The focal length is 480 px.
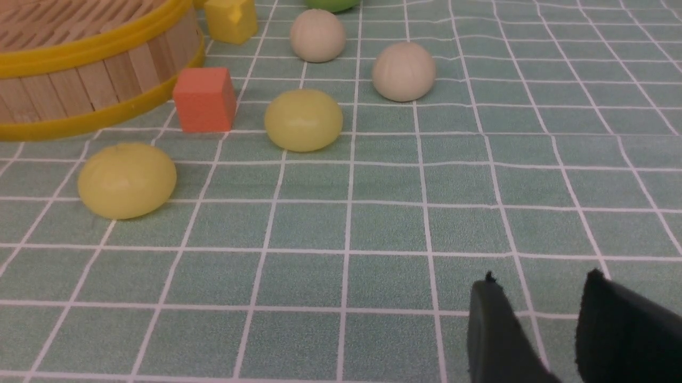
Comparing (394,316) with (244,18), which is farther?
(244,18)

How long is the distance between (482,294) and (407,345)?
5.72 inches

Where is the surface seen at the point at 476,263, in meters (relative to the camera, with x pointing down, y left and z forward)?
(0.036, -0.071, 0.273)

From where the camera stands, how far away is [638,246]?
0.28 m

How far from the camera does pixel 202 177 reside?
329mm

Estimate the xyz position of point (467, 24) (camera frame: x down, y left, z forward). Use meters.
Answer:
(-0.179, -0.118, 0.492)

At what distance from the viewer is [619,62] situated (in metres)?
0.43

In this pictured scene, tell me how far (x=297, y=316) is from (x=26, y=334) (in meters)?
0.14

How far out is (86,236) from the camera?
0.961ft

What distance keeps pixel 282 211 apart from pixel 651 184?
0.787 feet

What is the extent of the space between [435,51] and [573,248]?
0.25m

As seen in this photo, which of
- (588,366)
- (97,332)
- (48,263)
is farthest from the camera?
(48,263)

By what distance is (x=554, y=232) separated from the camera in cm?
28.8

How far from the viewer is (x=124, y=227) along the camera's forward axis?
0.974ft

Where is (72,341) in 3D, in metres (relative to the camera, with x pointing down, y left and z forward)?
(0.071, 0.139, 0.243)

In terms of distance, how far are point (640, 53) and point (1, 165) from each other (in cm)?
53.3

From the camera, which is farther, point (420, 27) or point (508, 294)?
point (420, 27)

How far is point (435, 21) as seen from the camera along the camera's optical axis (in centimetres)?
49.7

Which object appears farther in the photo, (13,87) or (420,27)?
(420,27)

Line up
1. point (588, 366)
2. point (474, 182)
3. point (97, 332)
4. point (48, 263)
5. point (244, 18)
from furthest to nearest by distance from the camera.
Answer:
point (244, 18) > point (474, 182) > point (48, 263) > point (97, 332) > point (588, 366)

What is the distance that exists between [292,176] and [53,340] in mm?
164

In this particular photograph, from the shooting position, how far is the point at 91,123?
36.6 cm

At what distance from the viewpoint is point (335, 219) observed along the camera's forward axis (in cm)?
29.9
